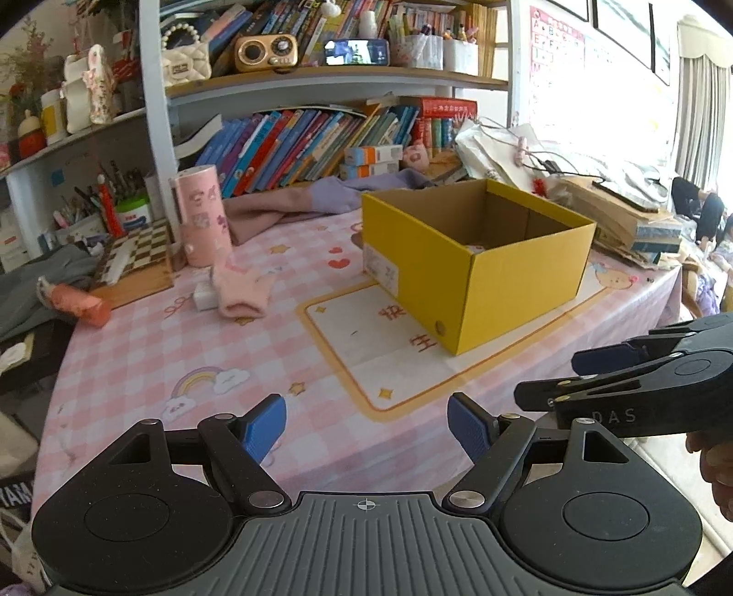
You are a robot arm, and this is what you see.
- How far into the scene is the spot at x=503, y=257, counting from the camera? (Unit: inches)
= 11.6
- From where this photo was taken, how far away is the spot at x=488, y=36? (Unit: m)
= 0.712
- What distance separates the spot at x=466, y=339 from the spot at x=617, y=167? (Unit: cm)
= 190.4
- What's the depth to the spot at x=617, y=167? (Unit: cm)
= 141.8
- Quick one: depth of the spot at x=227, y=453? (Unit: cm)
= 7.5
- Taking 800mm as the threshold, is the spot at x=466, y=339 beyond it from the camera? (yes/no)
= No.
